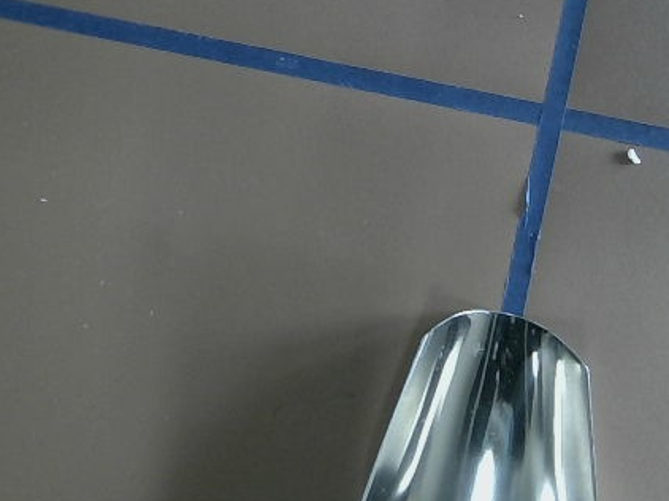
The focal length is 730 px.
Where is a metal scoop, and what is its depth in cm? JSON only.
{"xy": [479, 493], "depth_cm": 29.0}
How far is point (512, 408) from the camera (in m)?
0.299
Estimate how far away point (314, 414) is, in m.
0.321
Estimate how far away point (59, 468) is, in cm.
32.1
